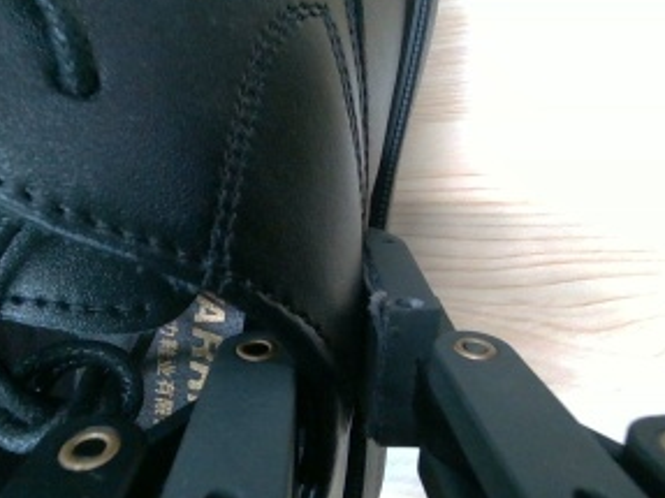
Any idea how far the point at [427, 332] is from the shoe seen at [154, 114]? Roughly is fine. Tell me briefly. Around 53 mm, point to point.
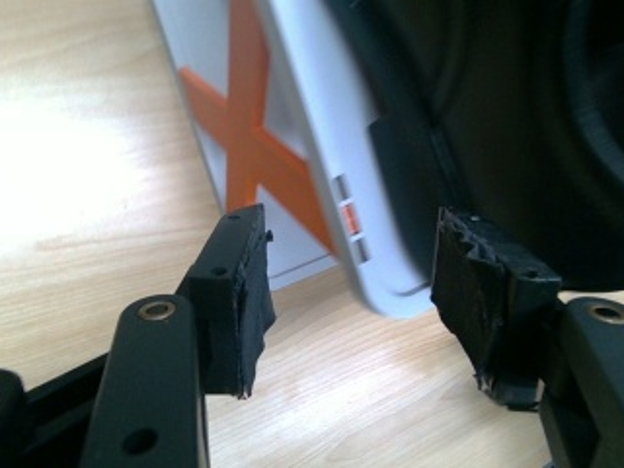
Any idea how far the point at [451, 295] is from the point at [433, 90]? Roughly is fine. Tell me briefly. Around 88 mm, point to point.
